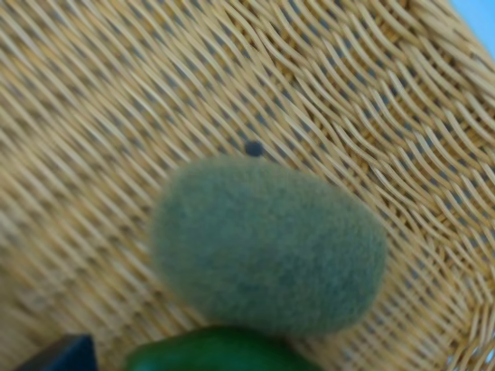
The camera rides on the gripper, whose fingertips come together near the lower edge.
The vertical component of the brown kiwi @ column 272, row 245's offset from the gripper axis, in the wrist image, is 0.007 meters up.
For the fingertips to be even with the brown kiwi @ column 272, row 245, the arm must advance 0.042 meters.
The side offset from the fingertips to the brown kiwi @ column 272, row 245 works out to 0.007 meters to the left.
